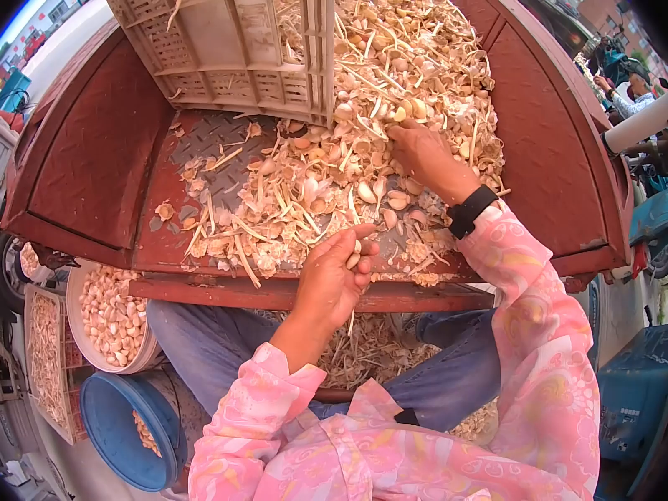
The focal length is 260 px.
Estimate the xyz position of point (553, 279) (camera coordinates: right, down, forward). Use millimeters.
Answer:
(230, 28, 192)

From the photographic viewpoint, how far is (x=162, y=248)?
0.319 m

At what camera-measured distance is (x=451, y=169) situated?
0.273 metres

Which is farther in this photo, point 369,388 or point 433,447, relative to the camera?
point 369,388

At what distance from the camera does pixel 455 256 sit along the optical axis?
358mm

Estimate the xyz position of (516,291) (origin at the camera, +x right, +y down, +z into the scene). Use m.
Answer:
(0.193, 0.042, 0.217)

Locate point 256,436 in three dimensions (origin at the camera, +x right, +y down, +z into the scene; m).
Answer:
(-0.082, 0.200, 0.213)

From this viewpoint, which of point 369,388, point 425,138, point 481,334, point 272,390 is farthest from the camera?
point 369,388

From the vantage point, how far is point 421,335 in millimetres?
599

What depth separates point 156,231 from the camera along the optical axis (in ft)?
1.056

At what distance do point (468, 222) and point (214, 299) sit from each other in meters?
0.335

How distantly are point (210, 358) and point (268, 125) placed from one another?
39.0 cm

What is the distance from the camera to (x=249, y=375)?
0.232 meters

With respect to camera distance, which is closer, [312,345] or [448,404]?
[312,345]

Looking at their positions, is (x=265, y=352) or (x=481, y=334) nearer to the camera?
(x=265, y=352)

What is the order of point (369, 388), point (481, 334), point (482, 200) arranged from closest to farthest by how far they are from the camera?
point (482, 200), point (481, 334), point (369, 388)

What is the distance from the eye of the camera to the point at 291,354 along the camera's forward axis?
0.231 meters

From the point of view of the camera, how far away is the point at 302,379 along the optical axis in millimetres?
232

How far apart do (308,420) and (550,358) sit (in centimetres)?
33.0

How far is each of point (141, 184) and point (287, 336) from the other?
32.2 centimetres

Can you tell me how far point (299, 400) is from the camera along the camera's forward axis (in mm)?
242

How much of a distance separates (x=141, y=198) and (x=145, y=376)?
16.34 inches

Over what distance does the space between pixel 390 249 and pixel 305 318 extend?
0.554ft
